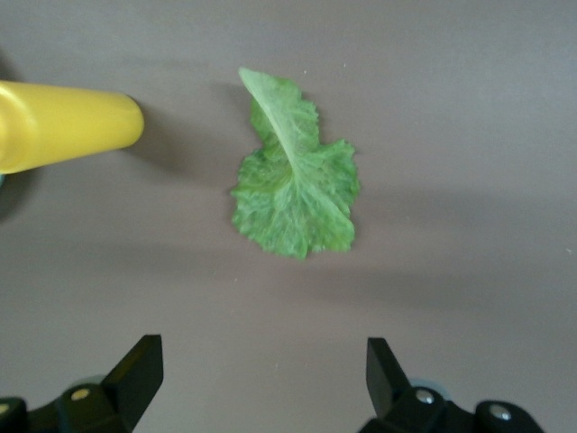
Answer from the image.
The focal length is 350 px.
If a tool must reach the yellow squeeze bottle at [50, 124] from the side not facing the lettuce leaf, is that right or left, from the camera's view? left
If the lettuce leaf tows the yellow squeeze bottle at [50, 124] behind it, which way is the pair heading in the image, left or right? right
Suppose someone stood far beyond both objects, looking straight back toward the camera. Which would be nearer to them, the lettuce leaf or the yellow squeeze bottle at [50, 124]? the lettuce leaf
